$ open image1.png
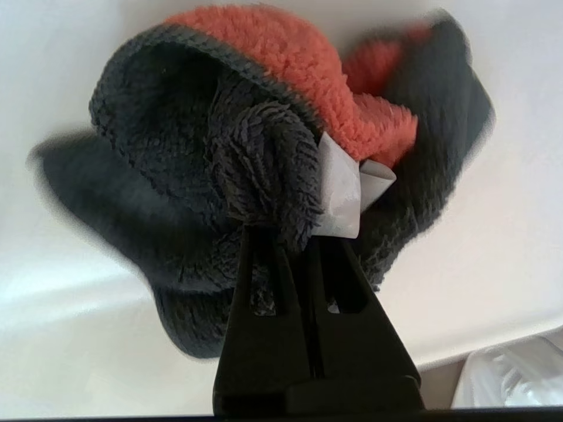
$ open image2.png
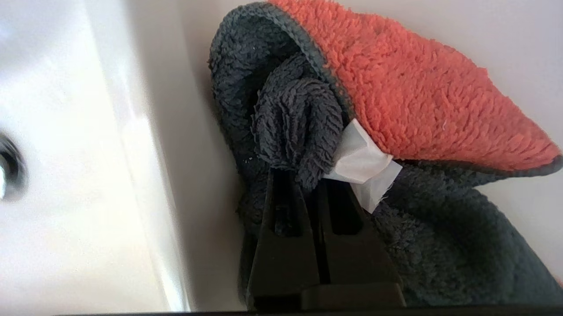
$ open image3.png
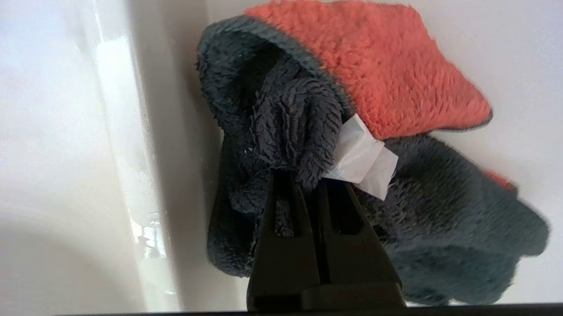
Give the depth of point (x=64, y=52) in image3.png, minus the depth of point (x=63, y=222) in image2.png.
-11.5 cm.
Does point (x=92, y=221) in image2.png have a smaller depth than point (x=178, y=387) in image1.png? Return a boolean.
False
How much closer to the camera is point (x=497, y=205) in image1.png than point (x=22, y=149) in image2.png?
10.3 cm.
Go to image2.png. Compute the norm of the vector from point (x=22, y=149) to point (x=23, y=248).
11.6 cm.
